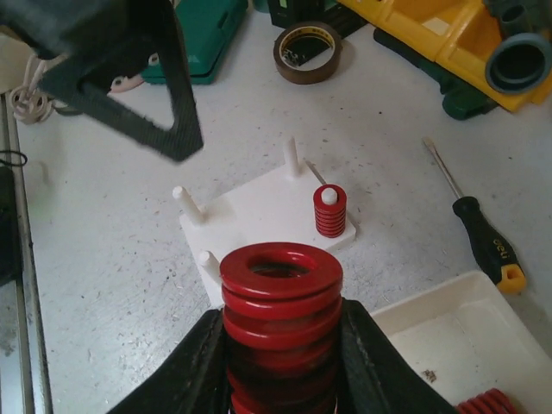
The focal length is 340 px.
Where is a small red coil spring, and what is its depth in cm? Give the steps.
Pixel: (329, 215)
Opposite edges: (315, 211), (346, 211)
Size in the image = 346 - 315 = 31 px
Actual size ≈ 2.8 cm
Depth = focal length * actual size / size in the image = 340 * 2.8 / 31 = 30.7 cm
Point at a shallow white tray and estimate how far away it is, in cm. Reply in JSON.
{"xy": [449, 328], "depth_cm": 28.3}
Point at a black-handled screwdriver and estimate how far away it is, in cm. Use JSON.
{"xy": [482, 241], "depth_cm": 29.9}
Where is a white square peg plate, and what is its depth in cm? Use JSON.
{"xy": [259, 211], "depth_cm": 36.3}
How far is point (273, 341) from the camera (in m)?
0.075
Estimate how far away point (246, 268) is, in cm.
8.7
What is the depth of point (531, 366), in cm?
22.6
